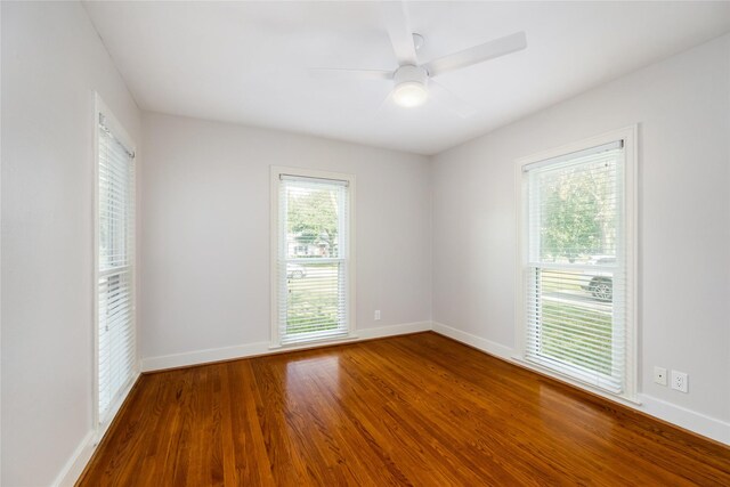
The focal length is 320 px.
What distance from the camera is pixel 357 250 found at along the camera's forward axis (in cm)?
400

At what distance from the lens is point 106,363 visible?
2.11 metres

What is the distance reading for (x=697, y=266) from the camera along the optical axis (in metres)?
2.04

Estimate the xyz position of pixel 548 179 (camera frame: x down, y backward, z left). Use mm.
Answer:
(-599, -2996, -1716)

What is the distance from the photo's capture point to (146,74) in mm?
2369

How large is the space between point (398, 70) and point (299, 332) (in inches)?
114

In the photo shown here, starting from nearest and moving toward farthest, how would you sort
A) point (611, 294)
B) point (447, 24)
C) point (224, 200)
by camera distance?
point (447, 24) < point (611, 294) < point (224, 200)

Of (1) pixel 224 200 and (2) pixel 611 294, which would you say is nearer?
(2) pixel 611 294

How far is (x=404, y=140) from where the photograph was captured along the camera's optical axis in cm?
390

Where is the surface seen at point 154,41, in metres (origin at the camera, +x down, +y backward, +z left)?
(-1.26, -2.00, 1.32)

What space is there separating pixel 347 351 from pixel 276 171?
216cm

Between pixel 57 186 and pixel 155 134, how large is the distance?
74.5 inches

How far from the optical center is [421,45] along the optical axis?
2.00 meters

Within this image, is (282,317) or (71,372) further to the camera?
(282,317)

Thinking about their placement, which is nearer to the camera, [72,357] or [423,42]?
[72,357]

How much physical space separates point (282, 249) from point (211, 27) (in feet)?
7.07

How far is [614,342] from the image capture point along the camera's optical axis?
2.48 metres

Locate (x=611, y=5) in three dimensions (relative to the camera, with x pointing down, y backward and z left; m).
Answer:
(-1.27, -1.71, -1.32)

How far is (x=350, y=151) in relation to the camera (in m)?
3.97

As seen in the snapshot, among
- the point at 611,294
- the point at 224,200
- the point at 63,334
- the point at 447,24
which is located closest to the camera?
the point at 63,334

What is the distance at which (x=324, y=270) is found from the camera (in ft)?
12.5

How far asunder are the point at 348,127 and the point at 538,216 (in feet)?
6.99

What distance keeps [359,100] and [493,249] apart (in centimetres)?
210
